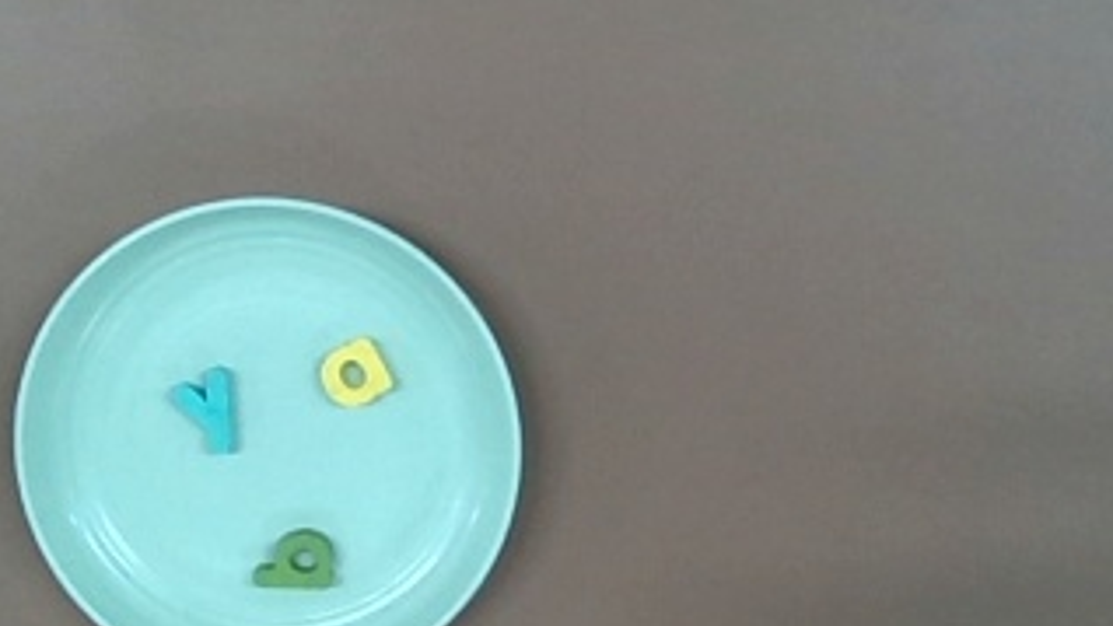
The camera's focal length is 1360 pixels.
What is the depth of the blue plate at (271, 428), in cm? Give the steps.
Real span: about 19.9 cm
Edges: (15, 445), (519, 445)
Span in pixels = 519 - 15 = 504 px
Depth = focal length * real span / span in pixels = 1360 * 19.9 / 504 = 53.7 cm
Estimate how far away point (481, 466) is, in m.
0.54
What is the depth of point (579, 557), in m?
0.56
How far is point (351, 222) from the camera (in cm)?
51.5
